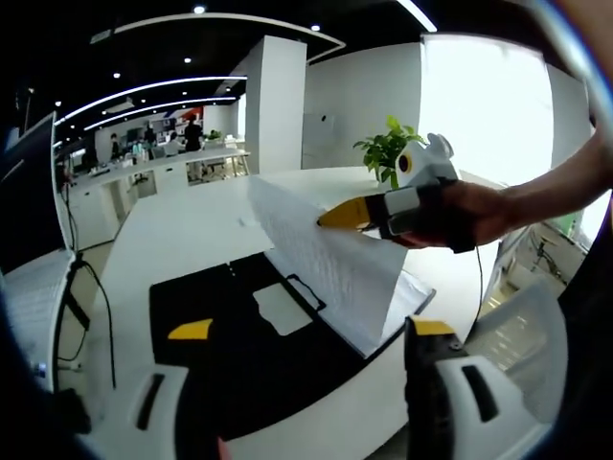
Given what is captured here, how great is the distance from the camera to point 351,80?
100.02 inches

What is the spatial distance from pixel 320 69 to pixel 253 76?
1.41m

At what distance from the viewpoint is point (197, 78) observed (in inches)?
130.01

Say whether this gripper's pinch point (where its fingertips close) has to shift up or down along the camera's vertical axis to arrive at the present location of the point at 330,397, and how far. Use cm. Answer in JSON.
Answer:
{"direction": "down", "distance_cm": 14.0}

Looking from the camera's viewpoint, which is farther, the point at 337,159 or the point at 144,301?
the point at 337,159

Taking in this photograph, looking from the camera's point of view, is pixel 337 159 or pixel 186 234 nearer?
pixel 186 234

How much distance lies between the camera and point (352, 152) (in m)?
2.96

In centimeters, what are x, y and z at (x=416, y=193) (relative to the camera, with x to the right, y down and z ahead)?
(9.8, -3.4, 16.5)

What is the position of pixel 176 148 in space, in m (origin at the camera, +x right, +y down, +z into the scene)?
(-2.695, -1.662, 3.197)

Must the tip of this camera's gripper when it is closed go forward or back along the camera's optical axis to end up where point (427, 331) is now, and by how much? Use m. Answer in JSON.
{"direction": "back", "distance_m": 0.036}

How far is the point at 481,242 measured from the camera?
0.17 metres

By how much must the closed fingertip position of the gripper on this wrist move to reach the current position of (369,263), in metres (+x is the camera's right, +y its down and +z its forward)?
(0.049, -0.029, 0.056)

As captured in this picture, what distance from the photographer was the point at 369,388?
0.18 m

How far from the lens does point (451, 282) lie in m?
0.36

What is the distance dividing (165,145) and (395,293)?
4.37m

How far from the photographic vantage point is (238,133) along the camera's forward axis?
611.7cm

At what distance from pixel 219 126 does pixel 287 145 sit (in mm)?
5031

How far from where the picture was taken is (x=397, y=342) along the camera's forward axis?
0.807 ft

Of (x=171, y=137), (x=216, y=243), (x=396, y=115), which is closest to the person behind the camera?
(x=216, y=243)

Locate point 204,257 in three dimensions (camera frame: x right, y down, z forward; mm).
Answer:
(-238, 62, 410)

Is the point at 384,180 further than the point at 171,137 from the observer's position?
No

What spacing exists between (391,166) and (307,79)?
3.63 meters

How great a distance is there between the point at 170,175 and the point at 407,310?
241.1cm

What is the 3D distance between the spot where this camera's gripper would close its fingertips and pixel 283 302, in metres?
0.21

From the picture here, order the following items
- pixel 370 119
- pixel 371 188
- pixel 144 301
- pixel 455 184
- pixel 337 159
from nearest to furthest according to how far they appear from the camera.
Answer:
pixel 455 184 < pixel 144 301 < pixel 371 188 < pixel 370 119 < pixel 337 159

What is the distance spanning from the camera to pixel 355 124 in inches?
108.31

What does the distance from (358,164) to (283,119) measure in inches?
52.52
